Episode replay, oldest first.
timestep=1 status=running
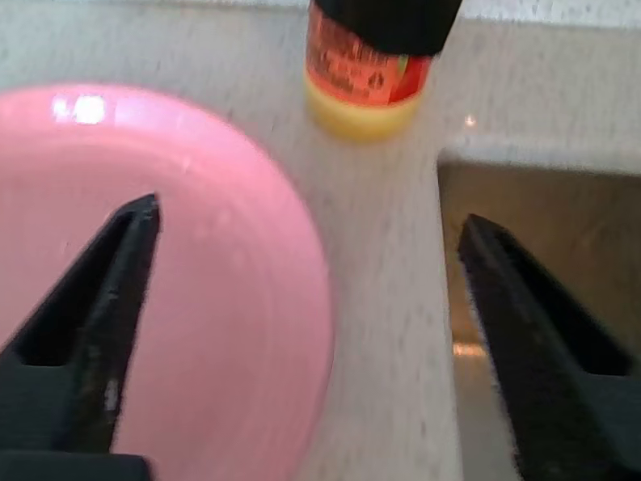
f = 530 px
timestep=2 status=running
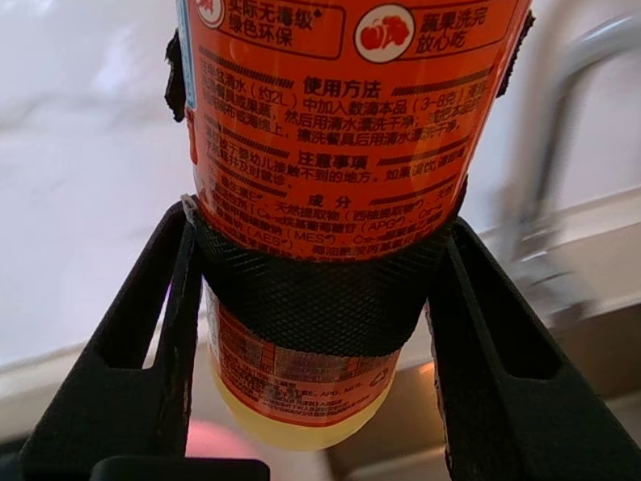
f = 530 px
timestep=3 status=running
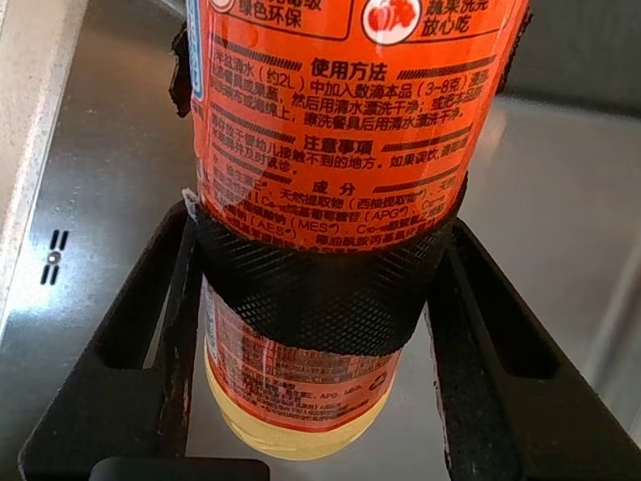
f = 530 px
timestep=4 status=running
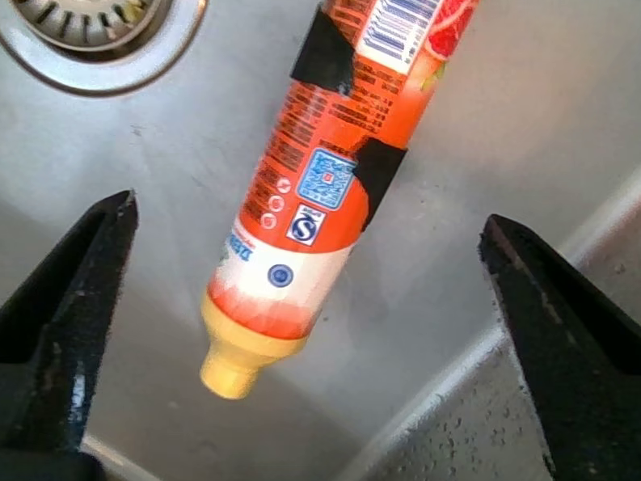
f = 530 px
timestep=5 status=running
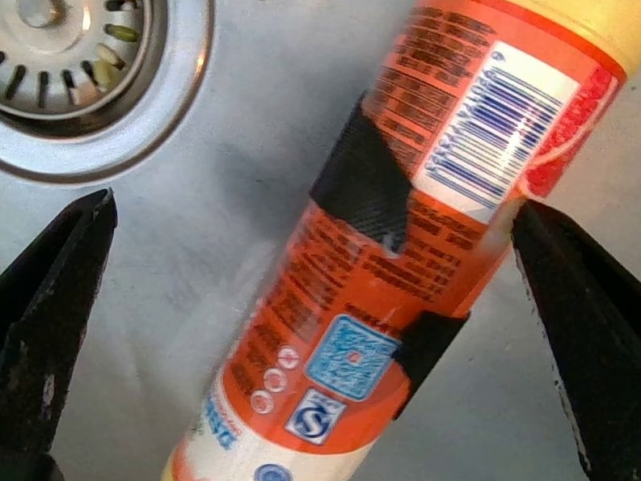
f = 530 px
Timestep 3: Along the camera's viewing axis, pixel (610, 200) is 15.0 inches out.
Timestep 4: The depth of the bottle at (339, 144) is 7.7 inches.
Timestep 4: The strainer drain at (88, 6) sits 9.1 inches from the camera.
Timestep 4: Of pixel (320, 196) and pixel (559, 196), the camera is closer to pixel (320, 196).
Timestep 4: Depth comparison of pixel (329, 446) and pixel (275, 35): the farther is pixel (329, 446).
